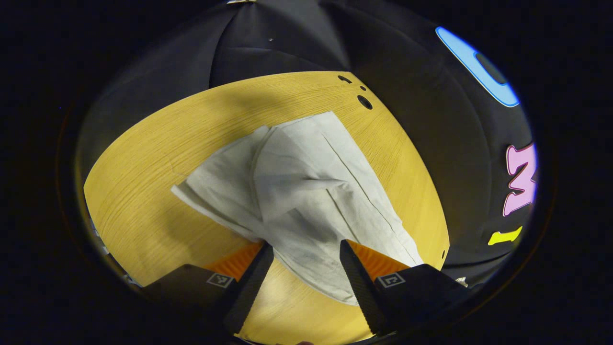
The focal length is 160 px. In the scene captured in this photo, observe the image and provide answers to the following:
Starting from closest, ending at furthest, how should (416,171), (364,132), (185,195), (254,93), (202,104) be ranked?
(185,195) < (202,104) < (254,93) < (364,132) < (416,171)

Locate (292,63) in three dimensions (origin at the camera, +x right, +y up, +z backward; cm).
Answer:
(-4.4, 41.3, -36.9)

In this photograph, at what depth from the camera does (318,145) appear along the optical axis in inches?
7.76

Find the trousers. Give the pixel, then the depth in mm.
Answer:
(306, 191), 160 mm

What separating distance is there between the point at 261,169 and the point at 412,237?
0.34 m

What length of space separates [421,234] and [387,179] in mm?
214

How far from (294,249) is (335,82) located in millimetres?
389

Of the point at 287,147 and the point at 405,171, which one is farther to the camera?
the point at 405,171

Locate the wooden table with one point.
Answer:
(143, 191)

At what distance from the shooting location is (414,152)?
39.5 centimetres

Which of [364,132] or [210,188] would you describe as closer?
[210,188]

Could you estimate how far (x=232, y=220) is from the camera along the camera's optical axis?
4.89 inches

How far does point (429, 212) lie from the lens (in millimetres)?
341

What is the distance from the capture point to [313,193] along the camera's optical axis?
16.4cm

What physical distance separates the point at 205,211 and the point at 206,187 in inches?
1.02

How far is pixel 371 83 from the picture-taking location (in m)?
0.38

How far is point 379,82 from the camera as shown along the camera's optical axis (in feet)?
1.17

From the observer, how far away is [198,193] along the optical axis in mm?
117

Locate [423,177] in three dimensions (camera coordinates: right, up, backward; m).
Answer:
(0.365, -0.008, -0.376)
